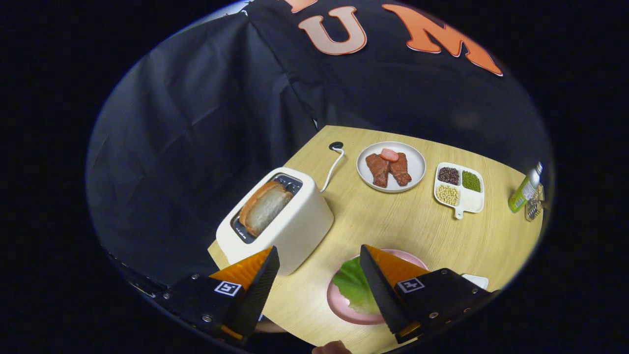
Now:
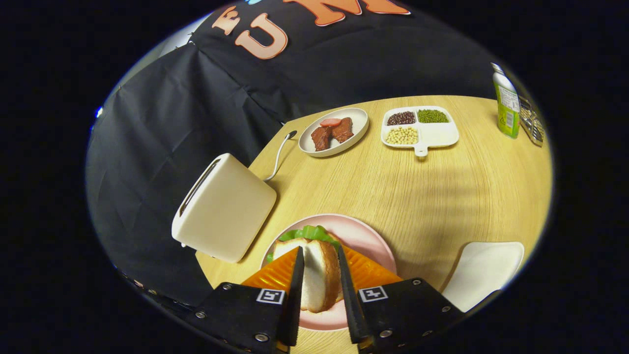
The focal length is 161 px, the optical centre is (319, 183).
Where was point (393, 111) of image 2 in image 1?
[444, 164]
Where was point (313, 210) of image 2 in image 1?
[371, 240]
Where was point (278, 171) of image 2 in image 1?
[328, 187]
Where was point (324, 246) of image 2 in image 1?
hidden
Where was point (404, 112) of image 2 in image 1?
[452, 169]
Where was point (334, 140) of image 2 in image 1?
[391, 177]
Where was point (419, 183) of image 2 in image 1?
[449, 236]
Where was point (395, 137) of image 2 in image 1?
[443, 194]
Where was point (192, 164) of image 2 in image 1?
[210, 144]
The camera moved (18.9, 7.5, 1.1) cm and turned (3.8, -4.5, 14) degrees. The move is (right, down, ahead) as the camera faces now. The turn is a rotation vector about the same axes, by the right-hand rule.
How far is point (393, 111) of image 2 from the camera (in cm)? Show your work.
In image 1: (444, 164)
Lens distortion: too large to triangulate
Estimated depth ≈ 34.0 cm
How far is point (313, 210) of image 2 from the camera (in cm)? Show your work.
In image 1: (371, 240)
Lens distortion: too large to triangulate
Estimated depth ≈ 29.8 cm
